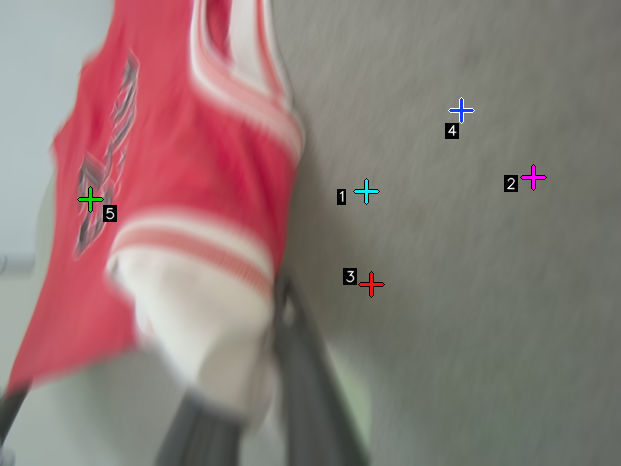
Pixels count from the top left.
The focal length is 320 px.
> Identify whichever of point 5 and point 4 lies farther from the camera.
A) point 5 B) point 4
A
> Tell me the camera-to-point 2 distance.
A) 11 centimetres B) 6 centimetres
A
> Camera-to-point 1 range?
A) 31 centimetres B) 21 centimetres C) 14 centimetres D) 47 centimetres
C
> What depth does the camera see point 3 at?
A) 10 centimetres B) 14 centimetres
B
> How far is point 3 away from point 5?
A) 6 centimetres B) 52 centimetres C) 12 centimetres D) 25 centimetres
D
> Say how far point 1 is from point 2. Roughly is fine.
6 centimetres.
